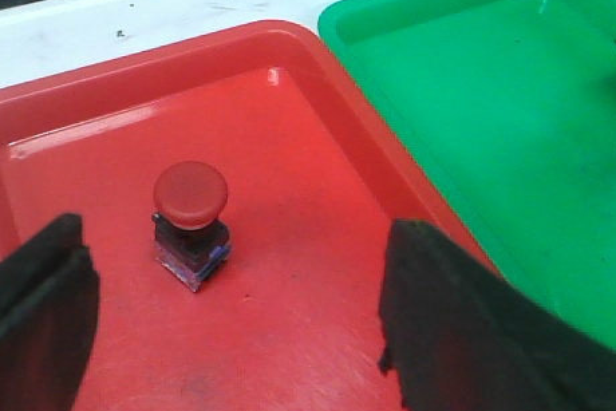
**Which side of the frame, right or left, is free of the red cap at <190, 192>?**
right

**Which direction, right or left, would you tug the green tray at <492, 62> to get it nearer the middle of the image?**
left

